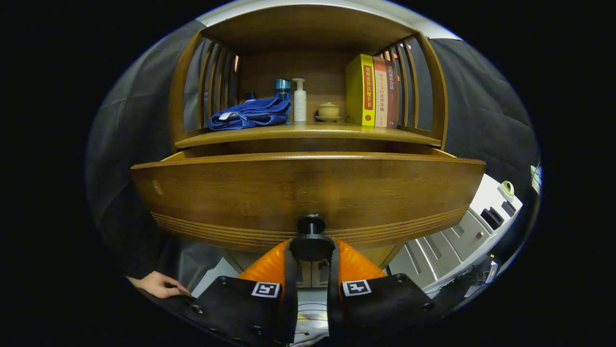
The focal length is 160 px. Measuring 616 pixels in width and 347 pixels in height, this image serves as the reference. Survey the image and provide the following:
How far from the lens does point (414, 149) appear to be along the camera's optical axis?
268 millimetres

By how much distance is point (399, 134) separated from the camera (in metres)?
0.247

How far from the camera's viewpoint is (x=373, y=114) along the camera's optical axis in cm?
38.6

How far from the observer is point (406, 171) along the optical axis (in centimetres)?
14.5

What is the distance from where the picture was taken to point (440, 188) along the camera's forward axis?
159 mm

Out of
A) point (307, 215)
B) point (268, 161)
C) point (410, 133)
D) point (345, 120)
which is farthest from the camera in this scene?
point (345, 120)

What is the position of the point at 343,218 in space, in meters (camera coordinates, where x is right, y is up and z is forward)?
(0.034, -0.047, 0.164)

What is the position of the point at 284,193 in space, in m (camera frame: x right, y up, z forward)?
(-0.027, -0.014, 0.149)

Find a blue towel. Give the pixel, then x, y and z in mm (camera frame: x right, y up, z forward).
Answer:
[250, 114], at (-131, 156, 286)

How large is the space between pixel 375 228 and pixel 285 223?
4.23 inches

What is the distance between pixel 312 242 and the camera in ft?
0.396

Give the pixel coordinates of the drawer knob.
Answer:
(311,225)

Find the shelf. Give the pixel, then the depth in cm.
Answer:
(308, 132), 22.6 cm

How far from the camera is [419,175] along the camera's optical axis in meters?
0.148

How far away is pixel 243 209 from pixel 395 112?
1.554 ft

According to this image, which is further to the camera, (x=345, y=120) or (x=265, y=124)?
(x=345, y=120)

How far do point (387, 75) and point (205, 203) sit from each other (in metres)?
0.555

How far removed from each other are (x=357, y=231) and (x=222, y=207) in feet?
0.523

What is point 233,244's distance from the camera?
166 millimetres

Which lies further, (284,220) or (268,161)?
(284,220)
